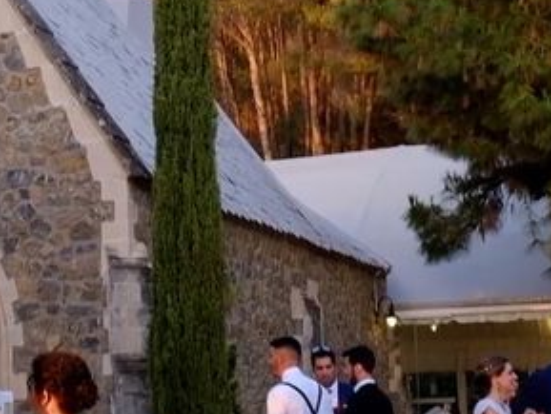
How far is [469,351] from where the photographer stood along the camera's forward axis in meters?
19.6

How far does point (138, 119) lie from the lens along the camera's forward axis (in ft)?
45.0

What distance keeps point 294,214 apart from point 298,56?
45.7ft

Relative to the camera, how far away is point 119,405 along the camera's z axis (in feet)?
38.9

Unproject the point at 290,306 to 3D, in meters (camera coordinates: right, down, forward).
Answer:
(0.17, 1.16, 15.76)

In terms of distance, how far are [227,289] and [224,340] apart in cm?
65

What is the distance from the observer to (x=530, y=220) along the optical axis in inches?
657

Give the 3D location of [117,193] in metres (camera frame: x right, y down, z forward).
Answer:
(-1.44, -0.12, 12.22)

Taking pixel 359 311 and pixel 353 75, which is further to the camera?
pixel 353 75

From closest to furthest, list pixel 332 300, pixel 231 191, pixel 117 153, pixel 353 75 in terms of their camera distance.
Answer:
pixel 117 153
pixel 231 191
pixel 332 300
pixel 353 75

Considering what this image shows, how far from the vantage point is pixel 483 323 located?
19.2 m

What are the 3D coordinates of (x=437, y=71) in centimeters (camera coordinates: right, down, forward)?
(166, -140, 1411)

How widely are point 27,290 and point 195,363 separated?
187 centimetres

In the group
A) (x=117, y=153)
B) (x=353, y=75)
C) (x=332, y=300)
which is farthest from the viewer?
(x=353, y=75)

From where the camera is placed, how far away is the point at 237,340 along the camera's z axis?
1398 centimetres

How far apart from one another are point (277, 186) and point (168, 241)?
22.4 ft

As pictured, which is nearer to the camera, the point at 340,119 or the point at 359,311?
the point at 359,311

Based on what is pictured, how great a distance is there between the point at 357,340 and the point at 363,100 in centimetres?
1222

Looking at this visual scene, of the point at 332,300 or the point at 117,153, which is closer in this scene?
the point at 117,153

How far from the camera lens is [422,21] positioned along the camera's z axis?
14.3 m

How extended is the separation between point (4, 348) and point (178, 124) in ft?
8.70

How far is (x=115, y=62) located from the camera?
14913 mm

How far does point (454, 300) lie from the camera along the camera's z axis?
1826 cm
